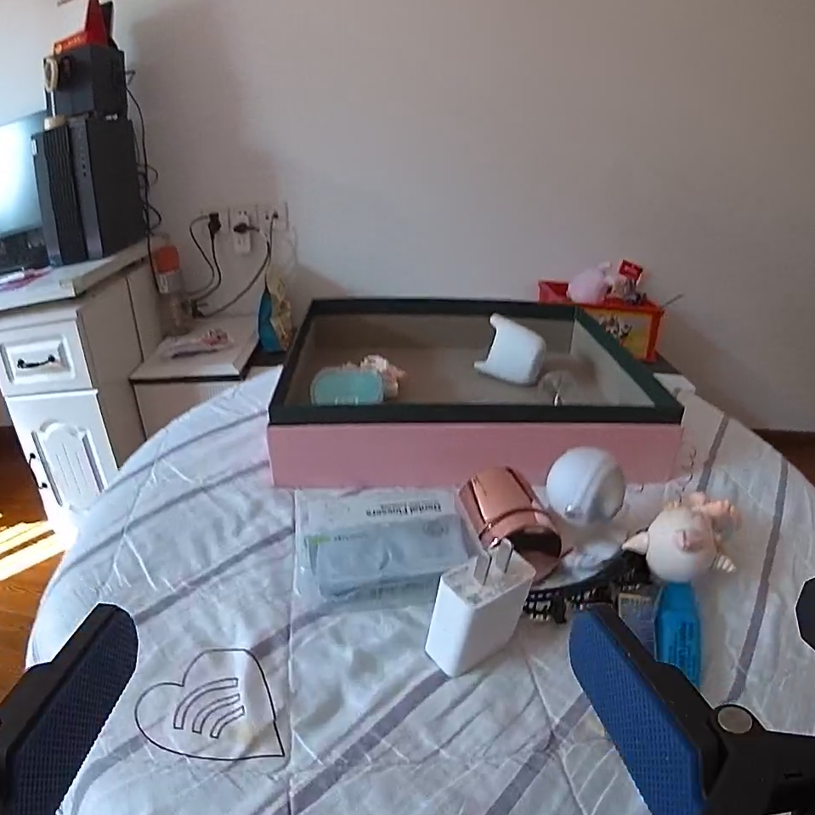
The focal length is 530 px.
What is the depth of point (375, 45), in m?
1.10
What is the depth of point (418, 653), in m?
0.23
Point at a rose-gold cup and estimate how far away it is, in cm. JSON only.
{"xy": [511, 519], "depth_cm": 25.3}
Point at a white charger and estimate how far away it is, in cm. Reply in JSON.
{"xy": [477, 608], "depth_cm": 19.3}
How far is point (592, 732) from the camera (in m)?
0.18
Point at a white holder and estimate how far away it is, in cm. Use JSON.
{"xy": [512, 351], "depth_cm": 43.7}
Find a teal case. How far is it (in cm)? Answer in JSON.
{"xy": [347, 385], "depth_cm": 38.8}
